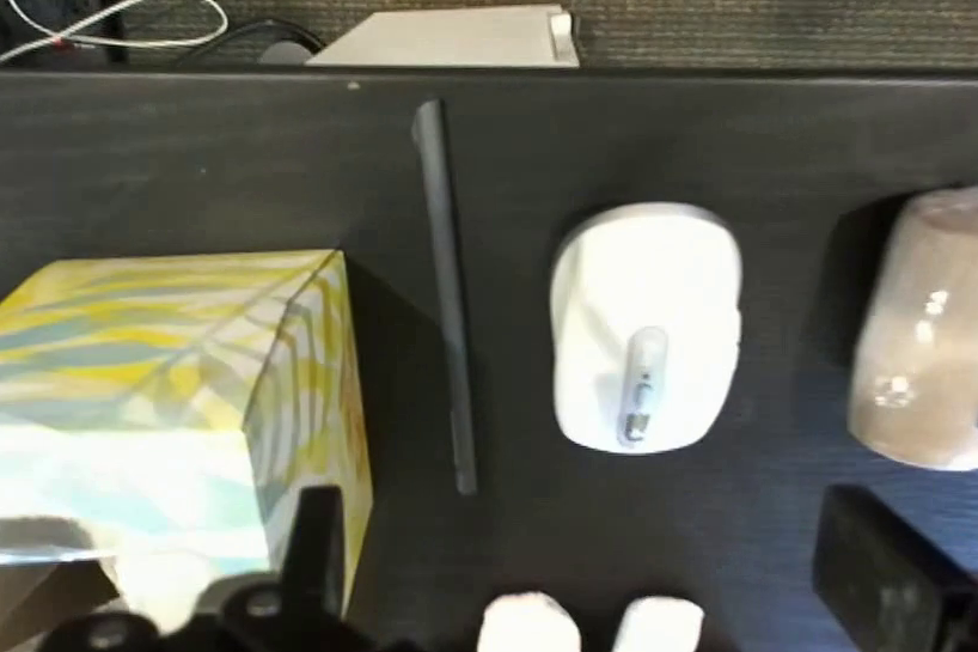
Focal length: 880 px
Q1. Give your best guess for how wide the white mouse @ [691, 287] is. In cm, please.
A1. 6.0 centimeters

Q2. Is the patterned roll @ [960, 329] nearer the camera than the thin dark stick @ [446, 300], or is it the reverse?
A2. The patterned roll

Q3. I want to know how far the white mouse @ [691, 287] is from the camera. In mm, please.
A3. 273 millimeters

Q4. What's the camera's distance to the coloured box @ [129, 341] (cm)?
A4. 25.0 centimeters

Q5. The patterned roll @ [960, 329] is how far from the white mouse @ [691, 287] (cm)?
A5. 7.8 centimeters

